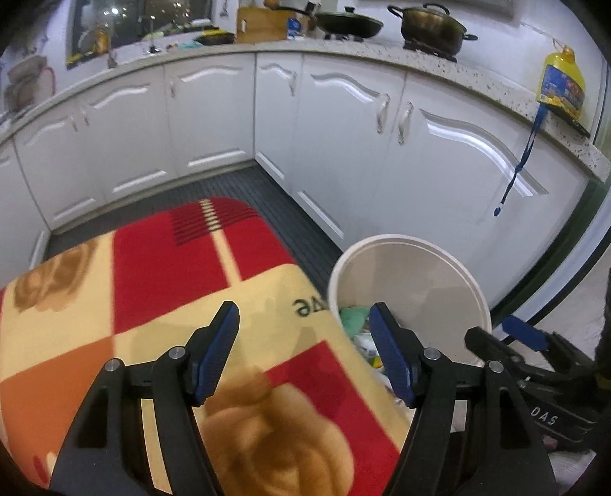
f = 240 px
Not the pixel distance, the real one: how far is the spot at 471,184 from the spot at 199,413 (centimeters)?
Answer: 55
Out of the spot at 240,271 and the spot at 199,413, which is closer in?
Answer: spot at 199,413
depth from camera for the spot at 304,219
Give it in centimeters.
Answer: 107
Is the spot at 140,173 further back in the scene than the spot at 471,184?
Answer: yes
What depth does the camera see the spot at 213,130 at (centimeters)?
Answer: 110
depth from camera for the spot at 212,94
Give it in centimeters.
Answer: 95
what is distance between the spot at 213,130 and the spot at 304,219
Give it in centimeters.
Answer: 70
